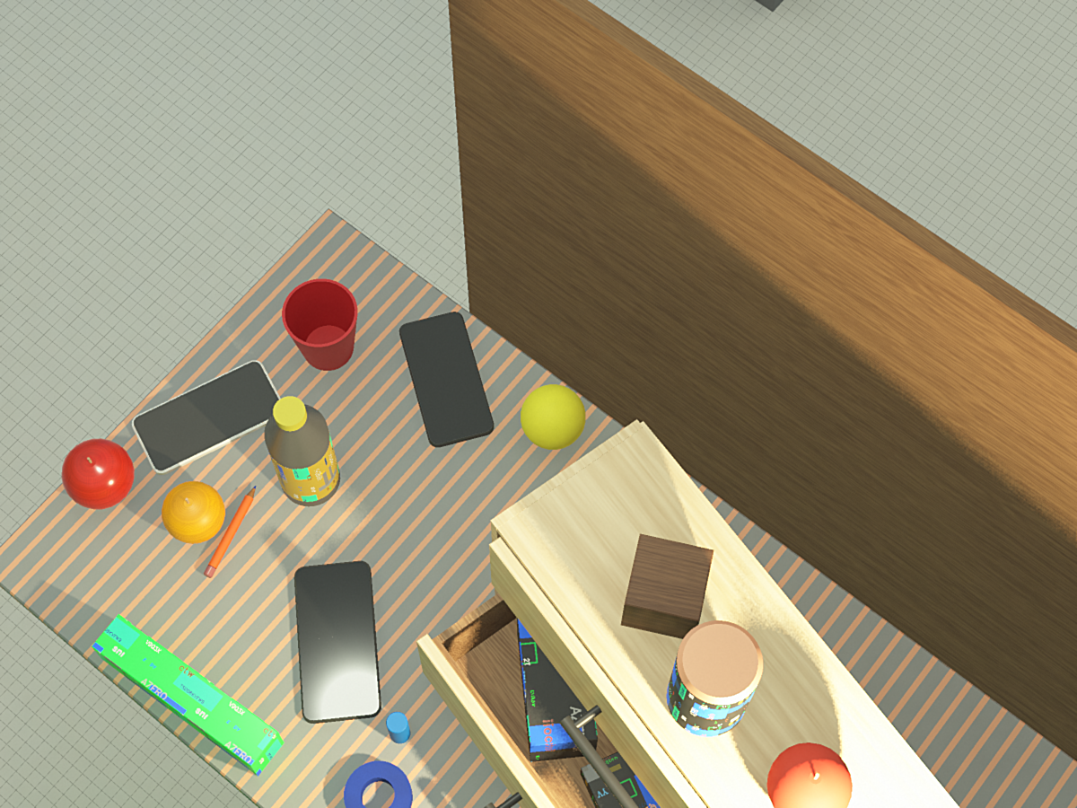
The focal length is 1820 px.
Tell me how far into the scene the surface at (449,807) sits, measured from the camera.
Options: 1.7 m | 1.1 m
1.7 m
how far apart the box at (188,695) and the ball at (553,417)
Options: 1.6 m | 0.8 m | 0.4 m | 0.2 m
0.4 m
What distance is the pen at (230,534) from the camera at?
Options: 3.3 m | 1.8 m
1.8 m
